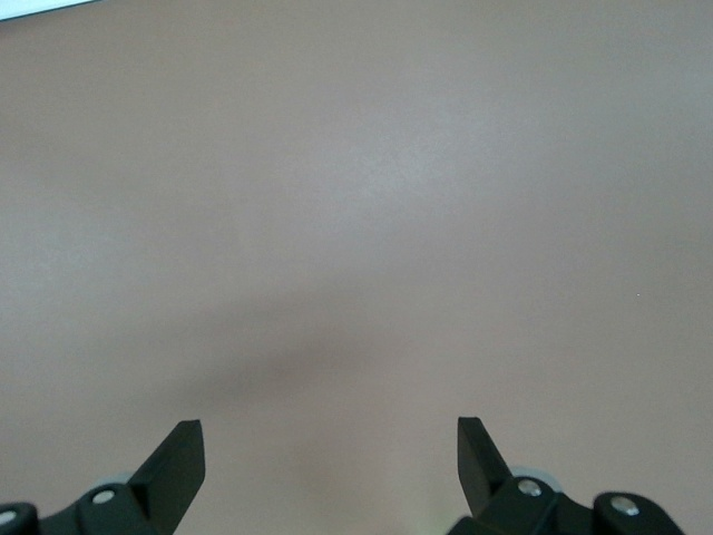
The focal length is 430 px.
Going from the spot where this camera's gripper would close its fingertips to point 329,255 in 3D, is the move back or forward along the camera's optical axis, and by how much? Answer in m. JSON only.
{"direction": "forward", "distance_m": 0.481}

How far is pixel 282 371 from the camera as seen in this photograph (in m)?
0.662

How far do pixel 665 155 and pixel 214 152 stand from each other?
0.667 meters

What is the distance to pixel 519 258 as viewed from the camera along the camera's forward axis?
64.9cm

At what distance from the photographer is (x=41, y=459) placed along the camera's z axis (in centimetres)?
66.9

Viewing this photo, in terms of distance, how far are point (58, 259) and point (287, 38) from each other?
0.469m

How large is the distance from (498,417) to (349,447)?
0.240 meters

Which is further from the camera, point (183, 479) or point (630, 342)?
point (630, 342)

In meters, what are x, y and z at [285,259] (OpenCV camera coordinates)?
(-0.109, -0.015, 0.644)

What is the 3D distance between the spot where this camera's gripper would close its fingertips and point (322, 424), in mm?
542

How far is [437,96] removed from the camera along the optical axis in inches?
24.49

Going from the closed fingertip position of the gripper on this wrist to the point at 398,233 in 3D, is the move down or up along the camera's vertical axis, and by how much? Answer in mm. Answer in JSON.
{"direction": "up", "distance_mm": 113}

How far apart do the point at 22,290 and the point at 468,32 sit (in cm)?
75.9

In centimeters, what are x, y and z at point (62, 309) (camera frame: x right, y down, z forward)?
(-44.8, 6.0, 64.5)

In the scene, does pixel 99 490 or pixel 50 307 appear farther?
pixel 50 307

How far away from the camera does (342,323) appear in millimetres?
656

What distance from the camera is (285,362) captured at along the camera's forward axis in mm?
661

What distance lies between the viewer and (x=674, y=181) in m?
0.640

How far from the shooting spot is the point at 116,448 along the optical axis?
0.670m

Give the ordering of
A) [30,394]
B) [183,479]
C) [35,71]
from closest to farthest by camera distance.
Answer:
[183,479] < [35,71] < [30,394]

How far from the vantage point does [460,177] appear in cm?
63.5

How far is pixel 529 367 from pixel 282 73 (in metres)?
0.576

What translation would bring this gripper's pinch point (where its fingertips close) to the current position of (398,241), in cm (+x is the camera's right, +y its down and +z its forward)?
(6.9, -10.1, 48.0)

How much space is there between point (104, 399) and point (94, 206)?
0.969 ft

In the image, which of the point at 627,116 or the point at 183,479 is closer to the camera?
the point at 183,479

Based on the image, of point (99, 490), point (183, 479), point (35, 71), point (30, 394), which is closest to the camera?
point (99, 490)

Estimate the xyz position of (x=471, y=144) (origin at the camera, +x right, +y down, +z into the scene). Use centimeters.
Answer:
(16.5, -18.3, 63.0)
